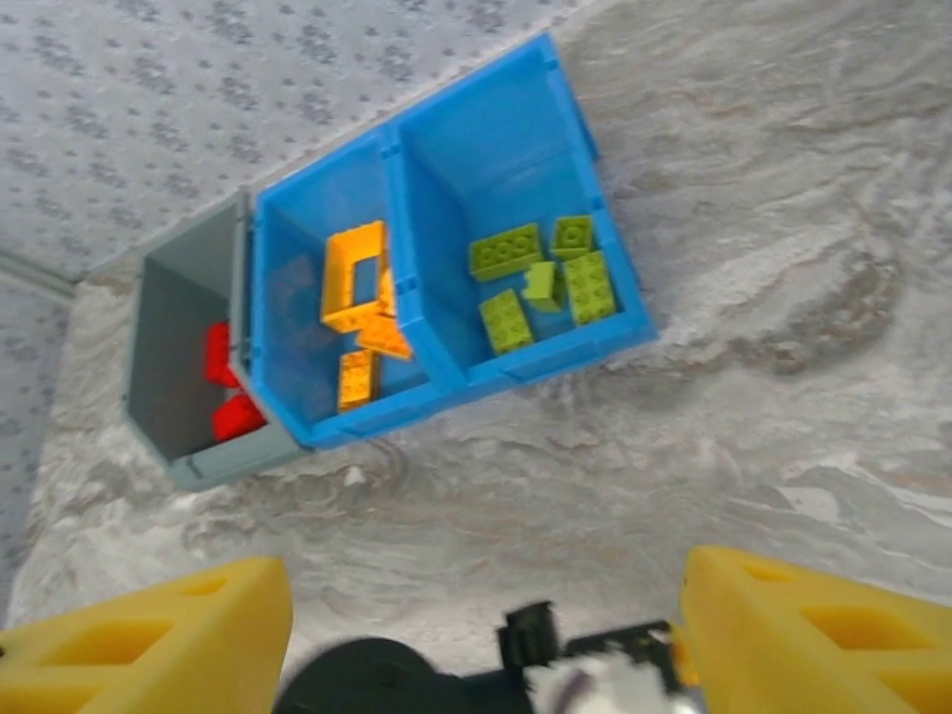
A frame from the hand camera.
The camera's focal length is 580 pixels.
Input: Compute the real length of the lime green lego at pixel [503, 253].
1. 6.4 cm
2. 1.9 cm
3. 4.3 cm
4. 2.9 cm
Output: 1
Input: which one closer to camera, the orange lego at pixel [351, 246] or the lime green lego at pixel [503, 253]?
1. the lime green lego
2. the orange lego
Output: 1
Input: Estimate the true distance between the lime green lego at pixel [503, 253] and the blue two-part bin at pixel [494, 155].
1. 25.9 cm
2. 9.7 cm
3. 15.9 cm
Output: 2
